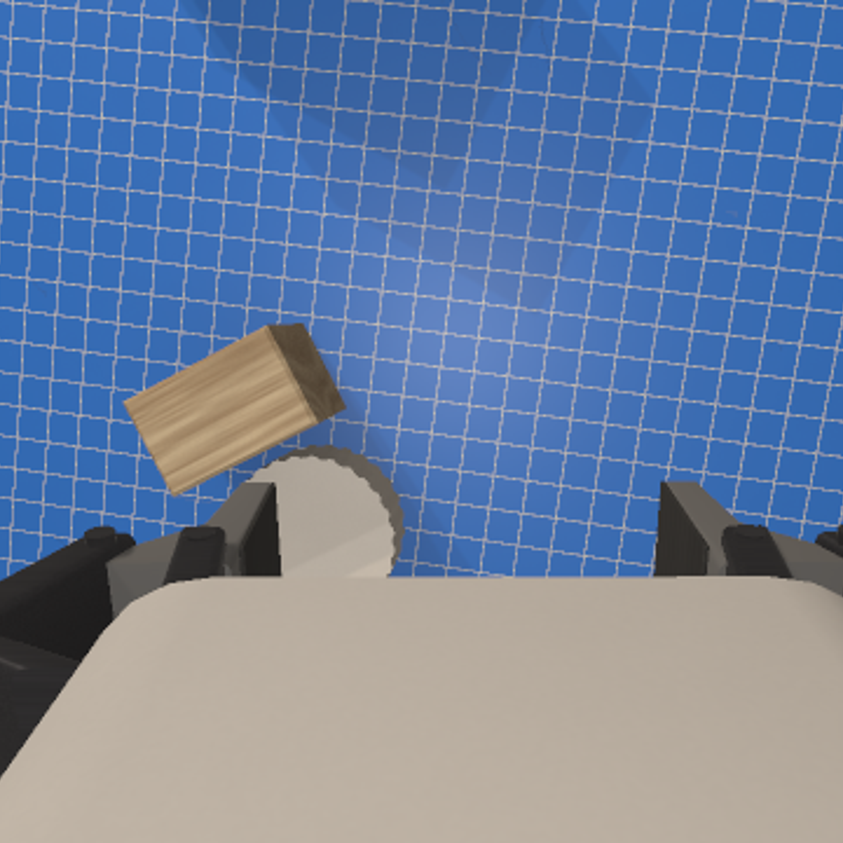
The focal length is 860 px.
If I want the fingers aimed exactly at the block located at (235, 406), how do I shift them without going forward (centimeters)? Round it. -> left: 6, then up: 0
which direction should the robot hand go, and how much, to face point (340, 120) straight on
In centimeters, please. Round it. -> left: 4, then up: 8
Does the cap located at (333, 513) lie left or right of the jaws? -> left
Give the straight-line distance between point (556, 359) and the tool tip. In centimeters, please. Round it. Digits only. -> 12
